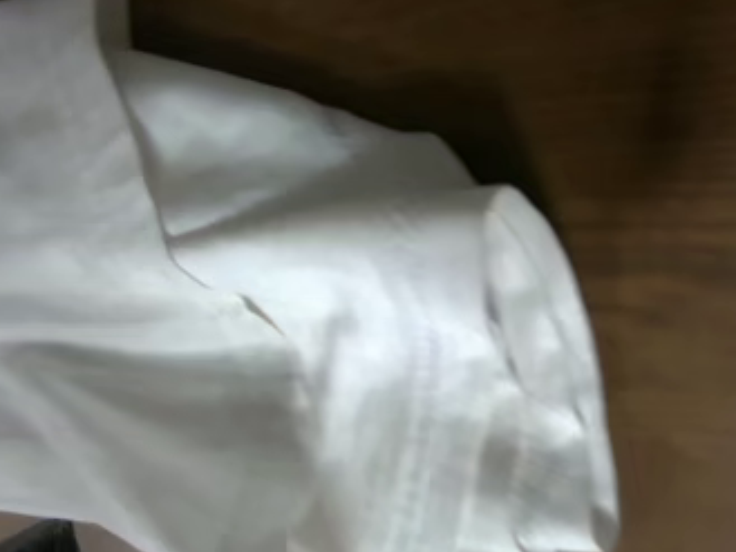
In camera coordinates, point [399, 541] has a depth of 18.5 cm.
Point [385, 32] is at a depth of 15.9 cm.
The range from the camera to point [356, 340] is 17.4 cm.
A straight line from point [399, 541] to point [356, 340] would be 5.5 cm long.
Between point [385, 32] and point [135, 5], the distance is 7.1 cm.
